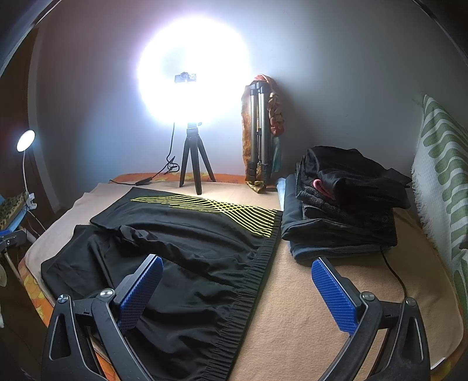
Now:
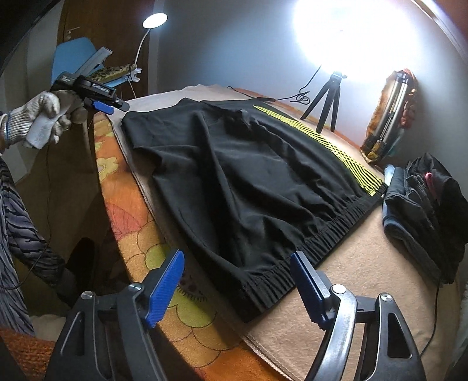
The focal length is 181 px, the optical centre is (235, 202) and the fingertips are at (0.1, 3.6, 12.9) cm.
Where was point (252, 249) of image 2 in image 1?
[186, 361]
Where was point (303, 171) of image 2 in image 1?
[193, 264]
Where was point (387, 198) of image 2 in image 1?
[283, 234]
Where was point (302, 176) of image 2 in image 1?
[195, 271]
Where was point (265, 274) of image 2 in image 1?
[203, 376]
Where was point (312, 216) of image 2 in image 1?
[215, 311]
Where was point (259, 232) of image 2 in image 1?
[183, 349]
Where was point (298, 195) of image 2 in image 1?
[198, 294]
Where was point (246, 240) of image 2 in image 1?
[178, 359]
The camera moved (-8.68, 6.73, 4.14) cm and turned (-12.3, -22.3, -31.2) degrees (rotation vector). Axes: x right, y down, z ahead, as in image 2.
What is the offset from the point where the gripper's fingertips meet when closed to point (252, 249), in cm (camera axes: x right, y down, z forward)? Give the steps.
In image 1: (186, 361)
Lens distortion: too large to triangulate
Depth: about 16.1 cm
Right of the camera = (x - centre x) * depth / focal length = (252 - 235) * 16.1 / 181 = 1.5 cm
Down from the camera = (y - centre y) * depth / focal length = (249 - 202) * 16.1 / 181 = 4.2 cm
From the fingertips = (right, down, depth) - fingertips = (1.5, 4.2, 16.1) - (0.1, 3.6, 12.9) = (1.4, 0.6, 3.2) cm
Between the fingers? no
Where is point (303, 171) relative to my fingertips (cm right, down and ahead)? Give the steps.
In image 1: (193, 264)
Lens distortion: too large to triangulate
Depth: about 24.8 cm
Right of the camera: about 10.0 cm
Down from the camera: about -4.7 cm
From the fingertips = (right, down, depth) - fingertips = (10.0, -4.7, 24.8) - (0.1, 3.6, 12.9) = (9.9, -8.3, 11.9) cm
Between the fingers? no
